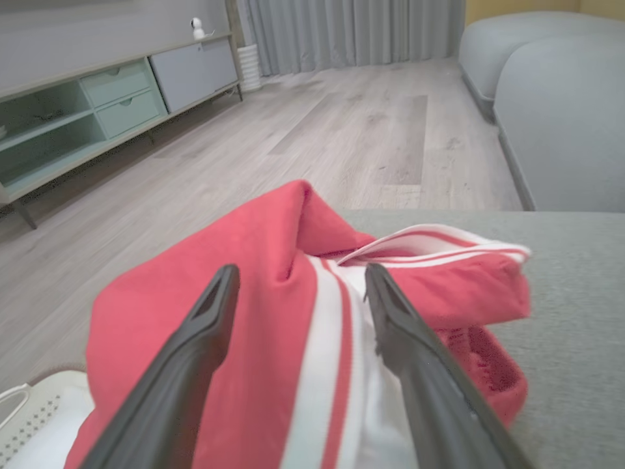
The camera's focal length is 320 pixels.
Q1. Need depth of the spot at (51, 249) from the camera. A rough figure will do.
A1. 111 cm

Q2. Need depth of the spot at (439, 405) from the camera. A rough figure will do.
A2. 6 cm

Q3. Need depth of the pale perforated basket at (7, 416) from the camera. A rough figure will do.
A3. 43 cm

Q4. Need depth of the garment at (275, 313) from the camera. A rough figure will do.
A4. 11 cm

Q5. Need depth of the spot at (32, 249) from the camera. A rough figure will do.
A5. 113 cm

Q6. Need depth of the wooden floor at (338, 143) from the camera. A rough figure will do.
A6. 156 cm

